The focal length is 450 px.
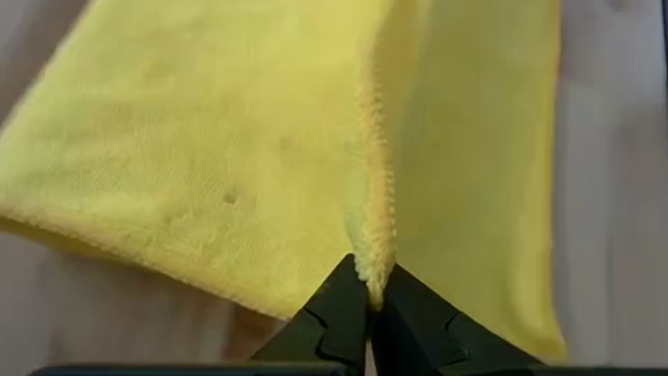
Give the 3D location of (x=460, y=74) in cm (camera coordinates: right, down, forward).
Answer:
(6.4, -5.8, 22.9)

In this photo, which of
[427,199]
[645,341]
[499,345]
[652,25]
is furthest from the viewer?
[652,25]

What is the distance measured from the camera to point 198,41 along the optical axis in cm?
17.9

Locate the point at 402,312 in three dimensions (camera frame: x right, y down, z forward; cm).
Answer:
(1.1, 2.1, 7.3)

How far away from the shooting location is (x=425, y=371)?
0.06 meters

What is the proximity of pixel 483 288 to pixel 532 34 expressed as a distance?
159 millimetres

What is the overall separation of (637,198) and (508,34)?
122 millimetres

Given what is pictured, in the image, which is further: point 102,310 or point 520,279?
point 520,279

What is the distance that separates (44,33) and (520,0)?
249 millimetres

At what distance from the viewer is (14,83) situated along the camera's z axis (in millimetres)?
168

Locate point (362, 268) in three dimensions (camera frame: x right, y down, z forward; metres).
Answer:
(0.006, 0.017, 0.094)

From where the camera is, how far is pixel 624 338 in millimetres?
225

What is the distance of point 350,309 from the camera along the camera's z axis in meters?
0.07

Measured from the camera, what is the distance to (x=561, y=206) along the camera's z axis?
237 millimetres

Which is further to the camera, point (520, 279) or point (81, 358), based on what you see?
point (520, 279)

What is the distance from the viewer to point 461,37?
237 mm

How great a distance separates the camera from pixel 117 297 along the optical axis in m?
0.16

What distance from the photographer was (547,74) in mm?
258

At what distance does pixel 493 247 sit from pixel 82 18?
196 mm

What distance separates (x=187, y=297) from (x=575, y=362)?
0.601 feet

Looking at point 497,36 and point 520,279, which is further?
point 497,36

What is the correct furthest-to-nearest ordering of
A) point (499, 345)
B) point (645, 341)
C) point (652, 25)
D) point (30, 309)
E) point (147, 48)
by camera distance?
point (652, 25) → point (645, 341) → point (147, 48) → point (30, 309) → point (499, 345)

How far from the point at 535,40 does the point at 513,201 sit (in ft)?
0.35
